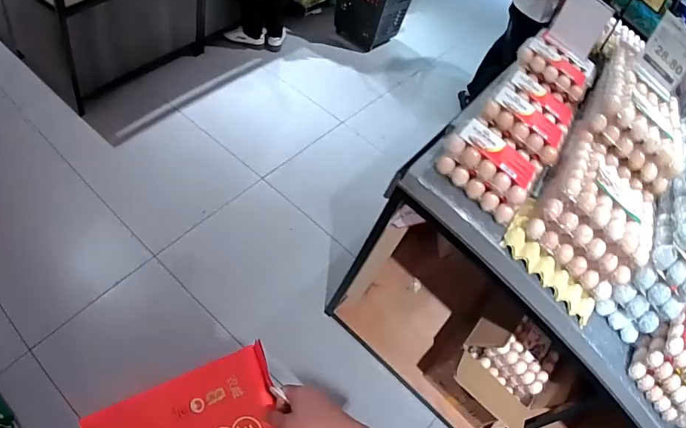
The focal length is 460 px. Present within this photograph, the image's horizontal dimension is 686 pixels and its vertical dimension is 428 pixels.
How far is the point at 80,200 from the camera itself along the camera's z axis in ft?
5.210

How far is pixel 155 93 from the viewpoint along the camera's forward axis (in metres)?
2.036

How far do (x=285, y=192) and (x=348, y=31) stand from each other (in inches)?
52.85

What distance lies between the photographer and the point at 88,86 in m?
1.716

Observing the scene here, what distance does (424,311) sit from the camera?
1653 mm

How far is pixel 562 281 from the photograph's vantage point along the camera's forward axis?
0.966m

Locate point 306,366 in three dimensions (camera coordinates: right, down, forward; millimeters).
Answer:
(-116, 536, 1546)

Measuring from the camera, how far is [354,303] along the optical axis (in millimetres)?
1613

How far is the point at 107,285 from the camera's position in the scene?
149.8cm

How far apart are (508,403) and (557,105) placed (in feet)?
2.817

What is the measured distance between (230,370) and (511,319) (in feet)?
3.279

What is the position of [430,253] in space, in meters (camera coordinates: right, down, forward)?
(0.368, 0.156, 1.870)

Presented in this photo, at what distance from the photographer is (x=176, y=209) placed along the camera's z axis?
1716 millimetres

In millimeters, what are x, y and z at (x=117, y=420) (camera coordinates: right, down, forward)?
(-336, 322, 588)

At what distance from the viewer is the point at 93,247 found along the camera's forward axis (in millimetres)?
1553

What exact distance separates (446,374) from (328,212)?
0.815m
